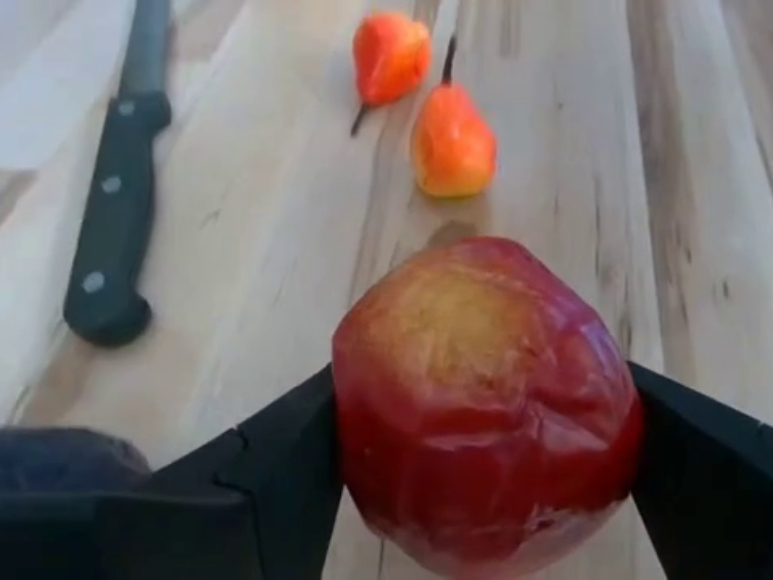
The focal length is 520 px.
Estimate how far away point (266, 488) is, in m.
0.062
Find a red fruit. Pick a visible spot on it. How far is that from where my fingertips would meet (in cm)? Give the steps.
Where the fingertips would meet: pixel (489, 379), depth ≈ 10.9 cm
Red fruit: pixel (490, 411), depth ≈ 7.5 cm
Ahead = object depth - fingertip depth = 7.5 - 10.9 = -3.4 cm
Right of the fingertips ≈ -0.3 cm
Down from the fingertips ≈ -0.1 cm
Straight-line distance = √(ahead² + right² + down²) = √((-3.4)² + (-0.3)² + (-0.1)²) = 3.4 cm
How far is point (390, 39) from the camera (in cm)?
19.4
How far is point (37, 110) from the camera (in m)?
0.210
